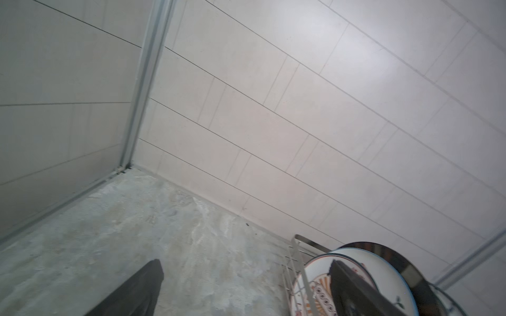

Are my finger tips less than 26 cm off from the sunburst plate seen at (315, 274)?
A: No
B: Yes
A
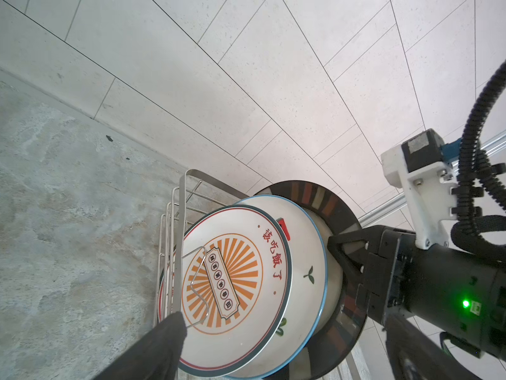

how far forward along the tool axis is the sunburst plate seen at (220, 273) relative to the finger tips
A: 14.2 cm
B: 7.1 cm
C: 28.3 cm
A
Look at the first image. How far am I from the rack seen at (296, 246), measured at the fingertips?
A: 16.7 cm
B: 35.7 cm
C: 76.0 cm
B
